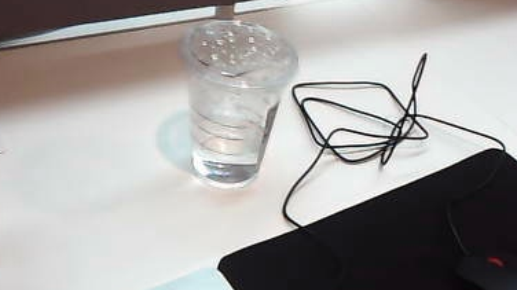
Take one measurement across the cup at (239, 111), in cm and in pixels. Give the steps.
Physical span ≈ 14.2 cm
Edges: (239, 21), (239, 186)
Span in pixels = 186 - 21 = 165 px
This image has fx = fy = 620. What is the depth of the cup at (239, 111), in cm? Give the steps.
Depth = focal length · physical span / span in pixels = 620 · 14.2 / 165 = 53.4 cm
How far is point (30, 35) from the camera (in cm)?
64.4
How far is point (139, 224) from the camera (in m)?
0.520
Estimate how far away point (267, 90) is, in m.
0.489
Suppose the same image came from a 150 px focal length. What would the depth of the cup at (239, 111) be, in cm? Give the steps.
Depth = focal length · physical span / span in pixels = 150 · 14.2 / 165 = 12.9 cm
